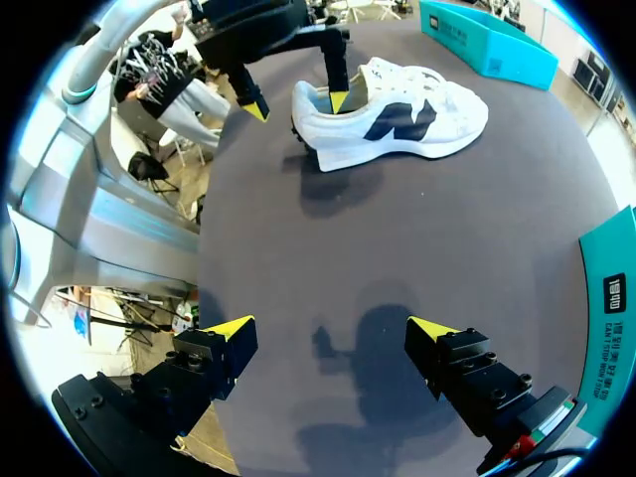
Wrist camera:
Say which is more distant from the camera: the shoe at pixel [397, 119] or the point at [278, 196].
point at [278, 196]
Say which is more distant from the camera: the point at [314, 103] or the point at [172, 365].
point at [314, 103]
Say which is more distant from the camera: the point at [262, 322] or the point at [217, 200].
point at [217, 200]
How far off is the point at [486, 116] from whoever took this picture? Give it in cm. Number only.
19.8
